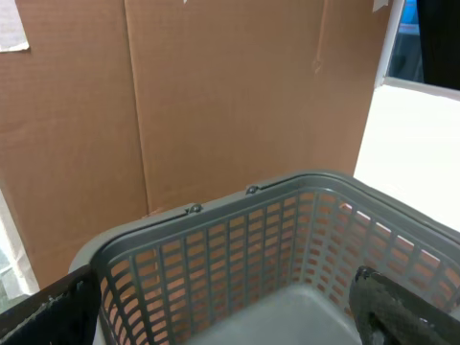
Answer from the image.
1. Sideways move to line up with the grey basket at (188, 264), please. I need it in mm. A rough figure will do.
49 left
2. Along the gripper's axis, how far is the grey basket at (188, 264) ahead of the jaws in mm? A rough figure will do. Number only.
262
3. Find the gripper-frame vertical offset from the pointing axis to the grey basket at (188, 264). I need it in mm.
232 down
